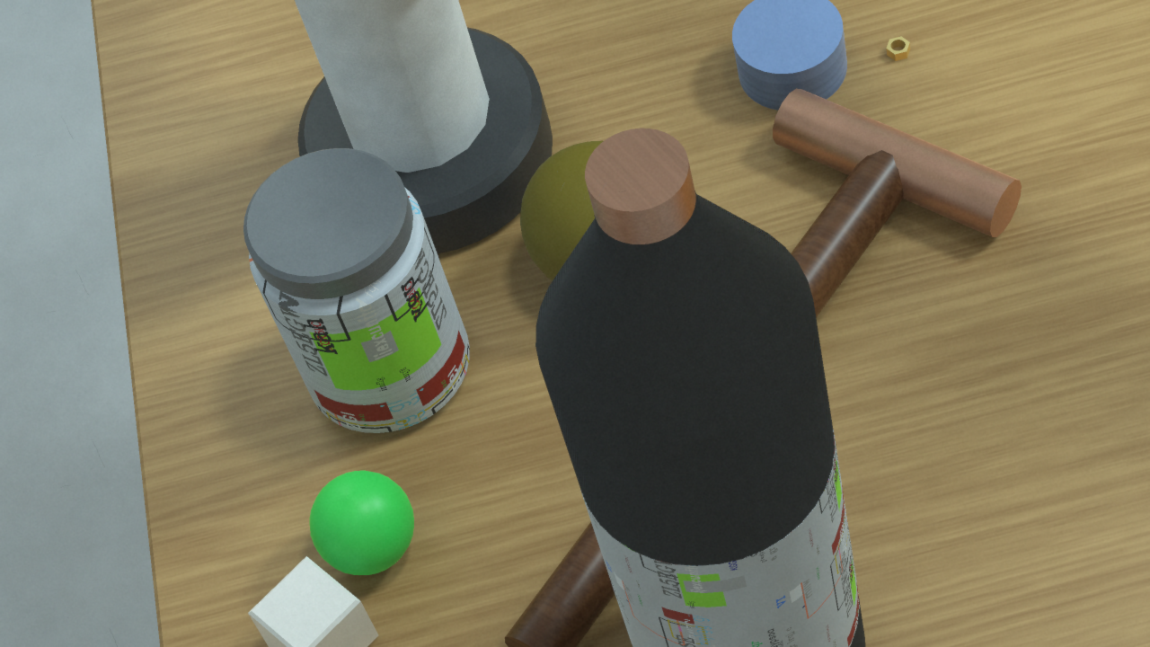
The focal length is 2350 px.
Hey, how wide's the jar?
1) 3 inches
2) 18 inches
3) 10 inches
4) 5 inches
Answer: 1
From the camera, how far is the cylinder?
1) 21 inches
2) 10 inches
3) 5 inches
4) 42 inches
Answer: 4
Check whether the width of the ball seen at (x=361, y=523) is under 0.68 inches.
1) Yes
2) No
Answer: 2
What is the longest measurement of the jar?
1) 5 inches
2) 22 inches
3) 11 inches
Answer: 1
